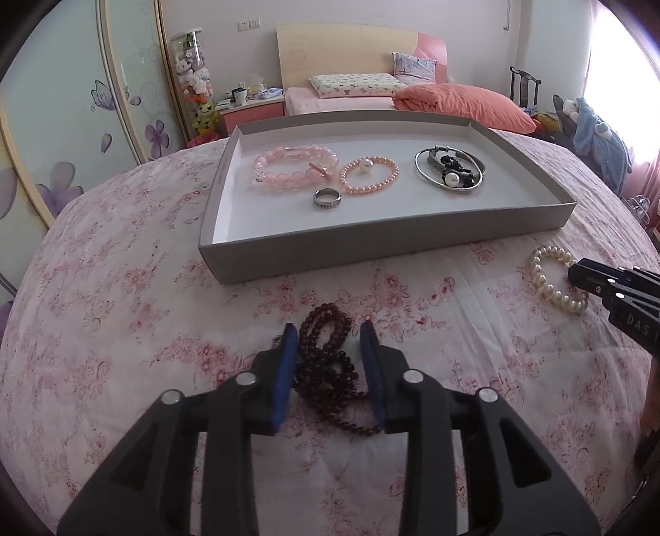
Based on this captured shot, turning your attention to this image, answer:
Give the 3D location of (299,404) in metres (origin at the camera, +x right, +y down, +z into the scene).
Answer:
(-0.014, 0.063, 0.106)

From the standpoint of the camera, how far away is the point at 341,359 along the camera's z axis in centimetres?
11.8

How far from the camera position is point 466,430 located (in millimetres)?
62

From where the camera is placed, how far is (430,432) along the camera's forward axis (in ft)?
0.173

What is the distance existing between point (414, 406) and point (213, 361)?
4.01 inches

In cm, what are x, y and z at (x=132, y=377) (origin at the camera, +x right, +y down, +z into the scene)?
(-11.8, 6.5, 10.8)

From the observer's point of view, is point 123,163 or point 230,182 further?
point 123,163

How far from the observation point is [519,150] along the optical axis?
0.705ft

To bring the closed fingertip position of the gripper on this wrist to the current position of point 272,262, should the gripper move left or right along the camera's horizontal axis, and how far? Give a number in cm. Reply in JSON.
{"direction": "left", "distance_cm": 3.2}

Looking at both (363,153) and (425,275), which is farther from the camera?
(363,153)

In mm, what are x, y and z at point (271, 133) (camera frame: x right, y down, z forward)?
(-68, -158, 261)

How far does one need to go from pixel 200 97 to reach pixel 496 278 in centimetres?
207.9

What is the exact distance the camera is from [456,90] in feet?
2.996

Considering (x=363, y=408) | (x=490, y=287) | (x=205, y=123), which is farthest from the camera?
(x=205, y=123)

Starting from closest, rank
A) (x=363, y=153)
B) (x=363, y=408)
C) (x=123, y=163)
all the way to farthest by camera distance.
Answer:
(x=363, y=408), (x=363, y=153), (x=123, y=163)

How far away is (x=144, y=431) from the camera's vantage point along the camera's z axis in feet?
0.151

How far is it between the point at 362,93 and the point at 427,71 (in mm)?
784

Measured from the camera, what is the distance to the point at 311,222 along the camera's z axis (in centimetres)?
18.0

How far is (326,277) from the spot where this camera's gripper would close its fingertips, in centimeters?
3.6

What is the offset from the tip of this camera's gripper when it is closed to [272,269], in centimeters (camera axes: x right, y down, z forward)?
(-3.2, -3.5, 1.4)

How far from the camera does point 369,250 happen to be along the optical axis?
5.80 inches

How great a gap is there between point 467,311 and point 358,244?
7.7 centimetres

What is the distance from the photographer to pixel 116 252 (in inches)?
6.89

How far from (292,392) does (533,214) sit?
20.9cm

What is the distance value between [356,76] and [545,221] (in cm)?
193.2

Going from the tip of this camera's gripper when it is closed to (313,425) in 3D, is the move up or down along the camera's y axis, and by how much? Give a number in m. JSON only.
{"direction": "down", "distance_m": 0.036}
